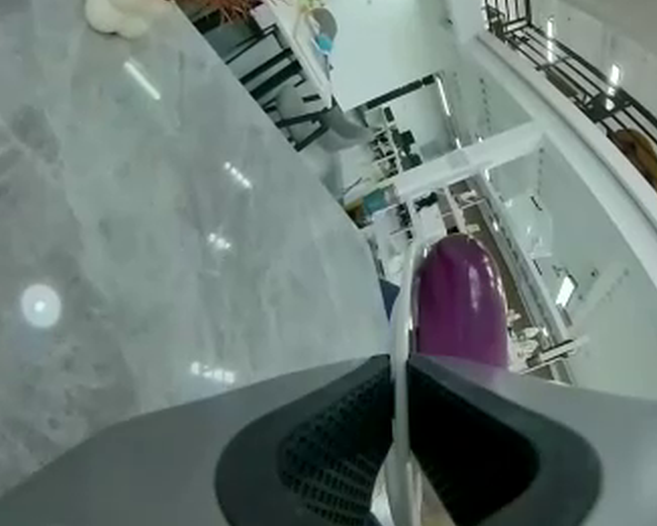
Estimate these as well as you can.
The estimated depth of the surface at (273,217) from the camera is 55 cm.
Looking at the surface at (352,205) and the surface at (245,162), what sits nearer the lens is the surface at (245,162).
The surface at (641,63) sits 284 cm from the camera.
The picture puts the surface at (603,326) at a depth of 310 cm.
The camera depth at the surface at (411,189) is 307 cm.
